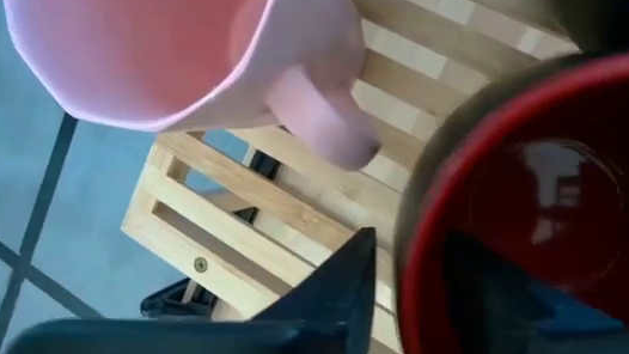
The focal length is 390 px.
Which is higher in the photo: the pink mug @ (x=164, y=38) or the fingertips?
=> The pink mug @ (x=164, y=38).
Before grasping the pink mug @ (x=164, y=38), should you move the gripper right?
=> Nope.
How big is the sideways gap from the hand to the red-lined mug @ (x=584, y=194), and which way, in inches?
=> 3.0 in to the right.
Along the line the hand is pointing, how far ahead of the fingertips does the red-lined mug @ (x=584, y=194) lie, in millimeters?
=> 50 mm.
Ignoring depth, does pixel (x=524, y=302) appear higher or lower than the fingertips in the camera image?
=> Lower.
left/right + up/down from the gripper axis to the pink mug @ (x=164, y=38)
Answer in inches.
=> 3.5 in to the left and 2.1 in up.
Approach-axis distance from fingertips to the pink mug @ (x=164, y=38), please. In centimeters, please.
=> 5.5 cm.
